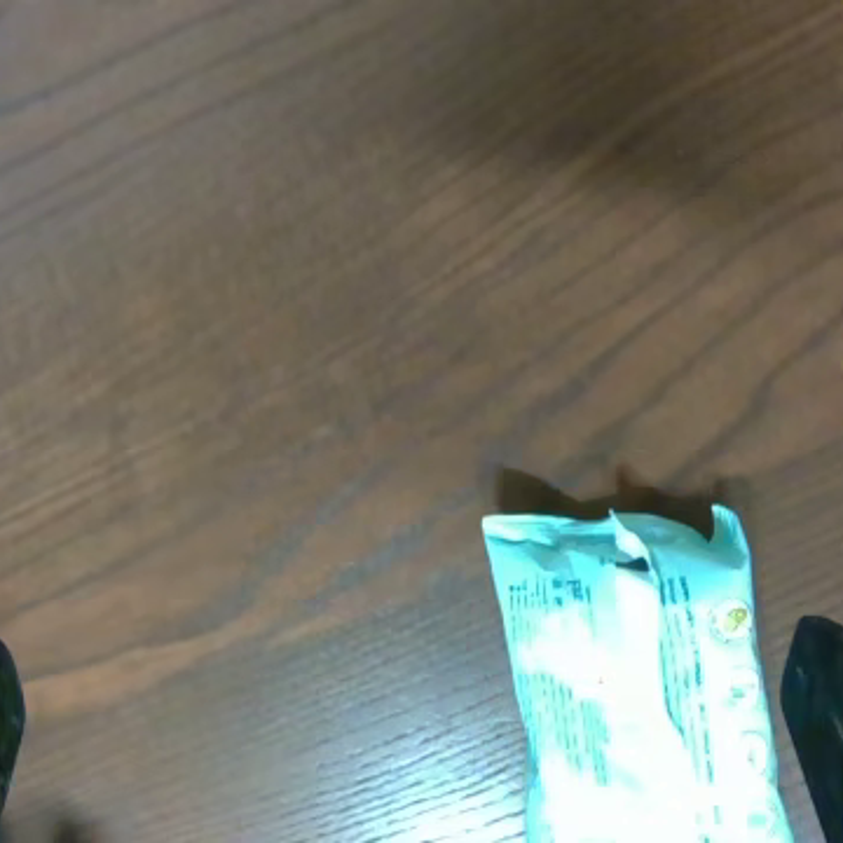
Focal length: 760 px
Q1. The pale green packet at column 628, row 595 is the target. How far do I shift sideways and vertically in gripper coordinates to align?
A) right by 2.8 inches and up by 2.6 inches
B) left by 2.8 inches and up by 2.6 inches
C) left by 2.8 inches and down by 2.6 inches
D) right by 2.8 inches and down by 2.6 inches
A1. D)

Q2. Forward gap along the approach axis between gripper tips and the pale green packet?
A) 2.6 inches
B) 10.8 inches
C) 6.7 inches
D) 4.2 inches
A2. D)

